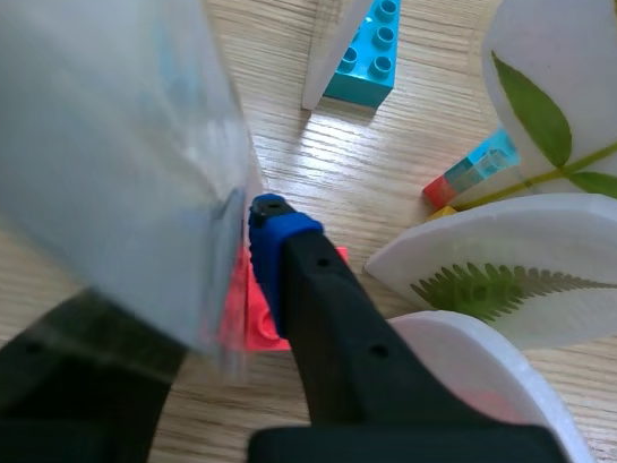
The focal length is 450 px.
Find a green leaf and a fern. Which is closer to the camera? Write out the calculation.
Green leaf: pixel (540, 116), depth ≈ 11.9 cm
Fern: pixel (485, 294), depth ≈ 14.1 cm
Comparison: 11.9 < 14.1
Closer to the camera: green leaf
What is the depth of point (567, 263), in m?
0.110
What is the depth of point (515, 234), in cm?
11.5
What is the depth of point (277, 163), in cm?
20.3
